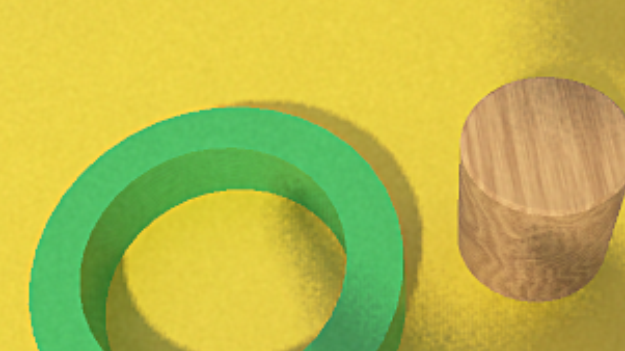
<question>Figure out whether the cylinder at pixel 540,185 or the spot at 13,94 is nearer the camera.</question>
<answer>the cylinder at pixel 540,185</answer>
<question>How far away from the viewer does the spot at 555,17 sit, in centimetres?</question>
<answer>31.5 cm</answer>
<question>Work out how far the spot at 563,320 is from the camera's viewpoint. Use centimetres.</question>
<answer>25.7 cm</answer>
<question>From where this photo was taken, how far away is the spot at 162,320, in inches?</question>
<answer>10.7 in</answer>
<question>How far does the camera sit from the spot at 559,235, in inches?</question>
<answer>9.0 in</answer>
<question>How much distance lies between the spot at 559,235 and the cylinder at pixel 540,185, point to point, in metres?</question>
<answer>0.014 m</answer>
